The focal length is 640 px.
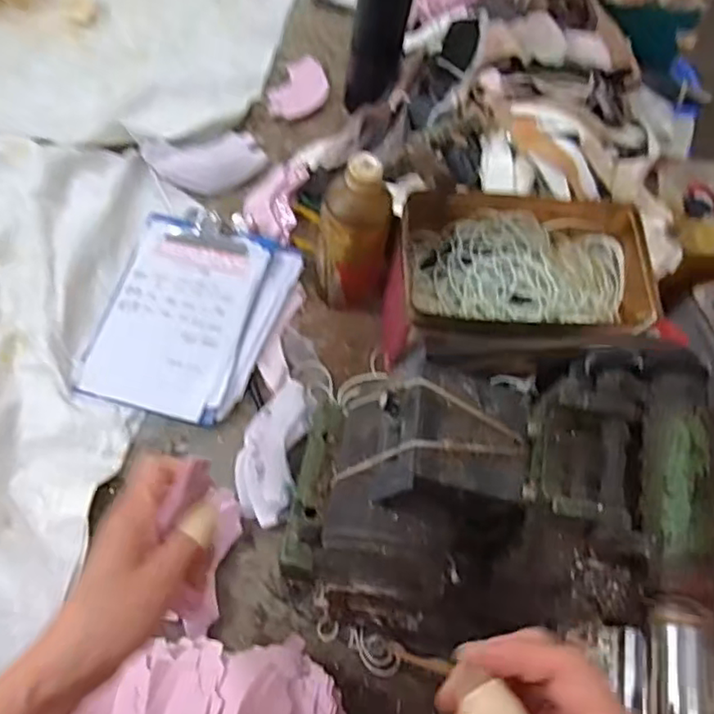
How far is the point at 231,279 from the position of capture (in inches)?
26.64

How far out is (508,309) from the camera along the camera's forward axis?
59.8cm

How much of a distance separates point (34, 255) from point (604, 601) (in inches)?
24.32

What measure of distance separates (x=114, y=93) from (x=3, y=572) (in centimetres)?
59.8

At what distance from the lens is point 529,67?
809 millimetres

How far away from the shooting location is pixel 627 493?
15.60 inches

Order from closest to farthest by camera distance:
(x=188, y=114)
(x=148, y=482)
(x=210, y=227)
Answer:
(x=148, y=482), (x=210, y=227), (x=188, y=114)

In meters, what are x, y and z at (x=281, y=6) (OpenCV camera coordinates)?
(-0.109, -0.498, 0.910)

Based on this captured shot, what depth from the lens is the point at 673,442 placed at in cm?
38.6

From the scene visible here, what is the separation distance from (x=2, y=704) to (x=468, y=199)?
60.9 centimetres

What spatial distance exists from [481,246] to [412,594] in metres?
0.344

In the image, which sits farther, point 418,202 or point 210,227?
point 210,227

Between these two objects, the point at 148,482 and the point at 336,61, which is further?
the point at 336,61

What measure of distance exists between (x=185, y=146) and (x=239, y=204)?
0.093 m

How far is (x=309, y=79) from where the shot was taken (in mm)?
843

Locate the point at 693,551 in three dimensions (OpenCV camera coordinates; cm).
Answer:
(18.3, 10.7, 35.7)

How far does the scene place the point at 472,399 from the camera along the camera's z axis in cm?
43.2

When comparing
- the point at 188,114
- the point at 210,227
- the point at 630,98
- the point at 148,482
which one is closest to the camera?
the point at 148,482

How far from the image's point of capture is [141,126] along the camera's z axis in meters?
0.735

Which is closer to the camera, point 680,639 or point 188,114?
point 680,639

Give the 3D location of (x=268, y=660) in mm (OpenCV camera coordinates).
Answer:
(-70, 238, 490)

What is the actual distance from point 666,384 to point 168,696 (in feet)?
1.340

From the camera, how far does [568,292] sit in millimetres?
607
